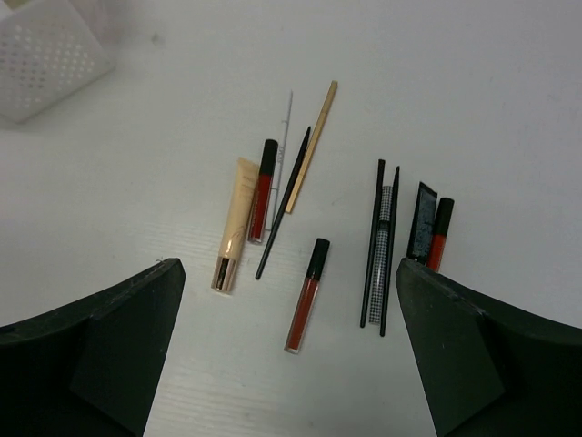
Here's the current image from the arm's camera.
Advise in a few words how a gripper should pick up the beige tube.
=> Gently, across its narrow width
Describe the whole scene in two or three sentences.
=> Several slim items lie on a pale, flat surface, including red tubes with black caps, a beige tube, and a number of thin sticks, some dark and one light wood-coloured. Part of a white perforated basket shows in the upper left corner. Two dark gripper fingers reach in from the bottom left and bottom right.
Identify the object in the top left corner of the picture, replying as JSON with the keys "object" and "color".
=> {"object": "perforated basket", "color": "white"}
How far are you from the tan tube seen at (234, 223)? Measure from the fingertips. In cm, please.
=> The tan tube seen at (234, 223) is 18.4cm away.
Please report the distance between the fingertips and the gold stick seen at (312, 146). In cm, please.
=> About 22.8cm.
